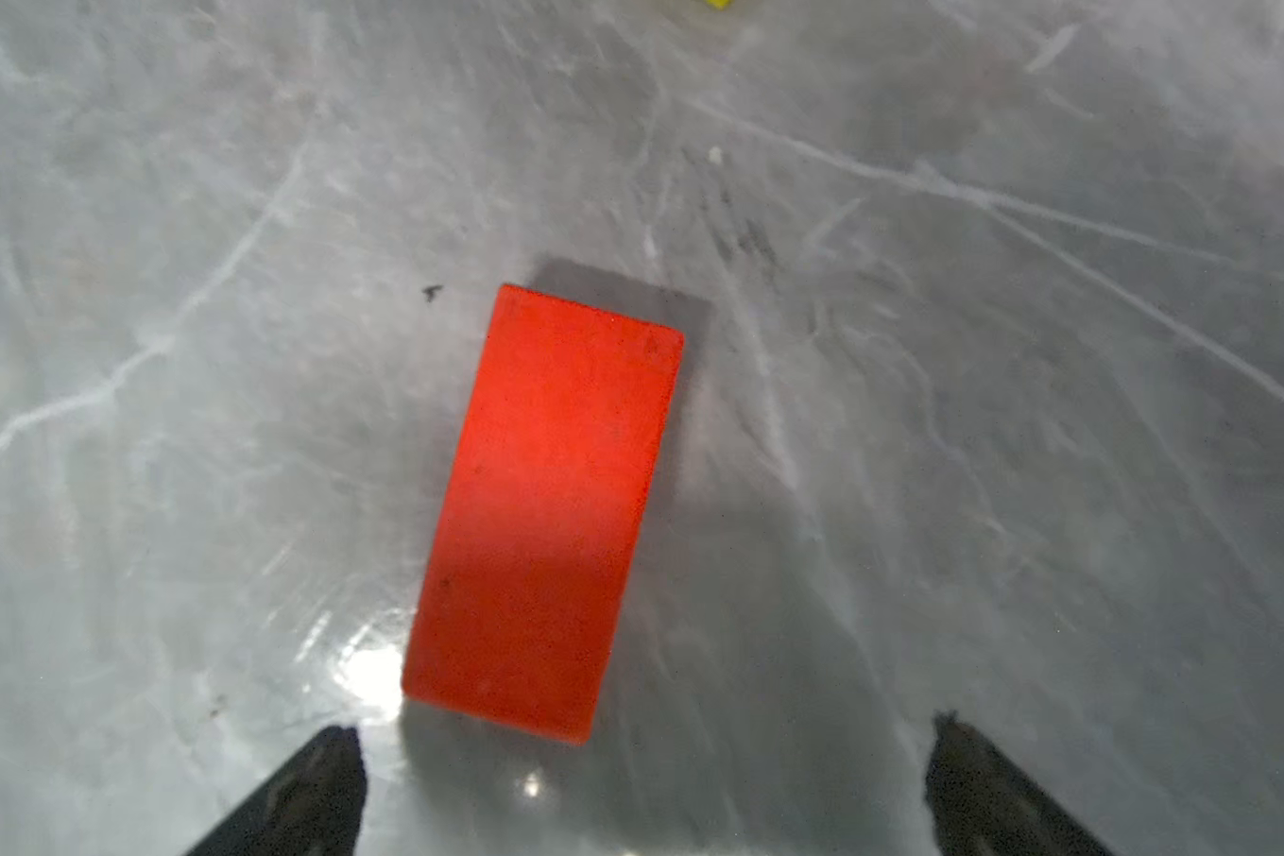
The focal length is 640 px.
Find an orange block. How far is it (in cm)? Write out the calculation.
Location: (514, 628)
Endpoints: (446, 490), (636, 538)
Size in the image = √((636 - 446)² + (538 - 490)²) = 196 px
Physical size ≈ 2.9 cm
Depth = focal length · physical size / size in the image = 640 · 2.9 / 196 = 9.5 cm
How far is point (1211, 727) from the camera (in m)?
0.105
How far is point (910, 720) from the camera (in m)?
0.106
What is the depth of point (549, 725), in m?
0.093
